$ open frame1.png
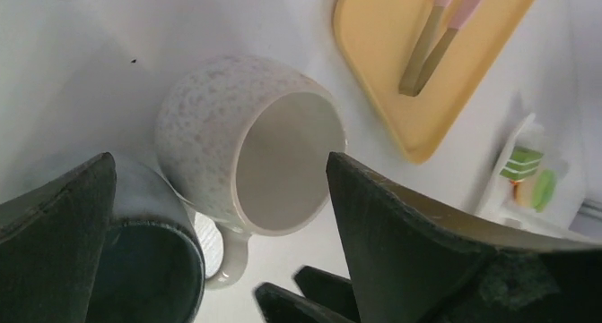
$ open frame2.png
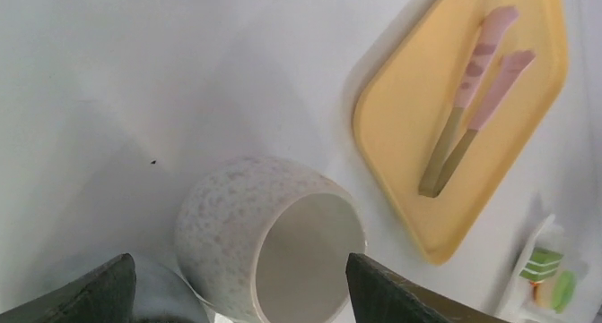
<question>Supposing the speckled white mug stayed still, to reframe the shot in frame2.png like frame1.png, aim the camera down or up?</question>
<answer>down</answer>
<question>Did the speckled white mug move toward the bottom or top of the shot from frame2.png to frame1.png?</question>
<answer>top</answer>
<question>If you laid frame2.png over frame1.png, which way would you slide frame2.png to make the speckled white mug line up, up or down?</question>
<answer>up</answer>
